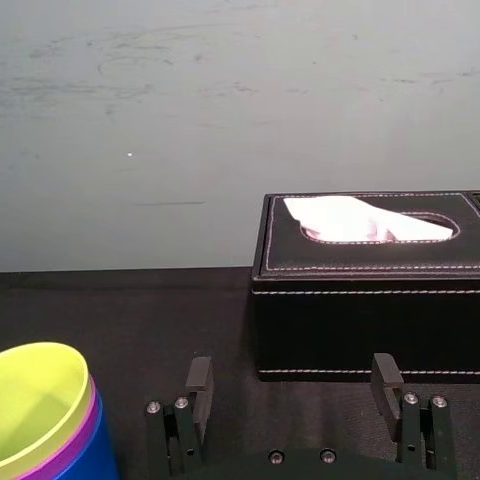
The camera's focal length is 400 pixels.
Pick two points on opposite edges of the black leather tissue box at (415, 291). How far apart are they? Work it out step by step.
Actual size ≈ 14.9 cm
Endpoints: (415, 192), (415, 380)
Apparent size = 380 - 192 = 188 px
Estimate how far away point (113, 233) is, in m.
0.707
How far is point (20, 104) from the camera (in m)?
0.595
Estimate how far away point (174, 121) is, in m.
0.596
